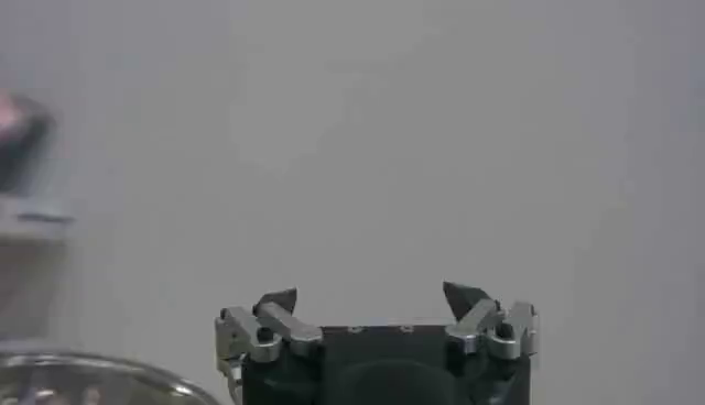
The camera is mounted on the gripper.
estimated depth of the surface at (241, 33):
72 centimetres
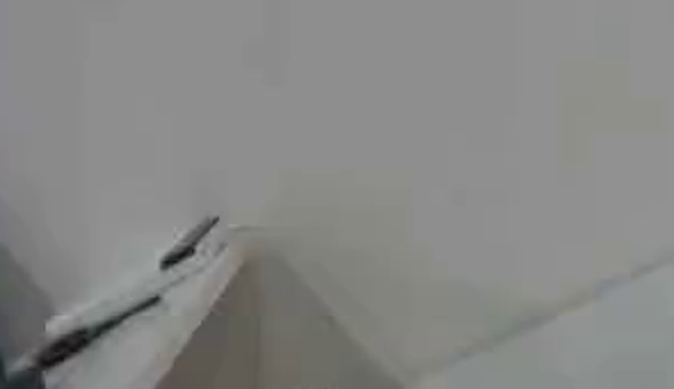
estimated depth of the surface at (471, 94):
65 centimetres
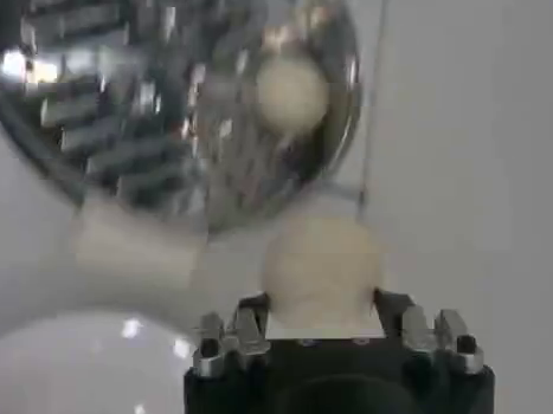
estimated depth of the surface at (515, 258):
38 centimetres
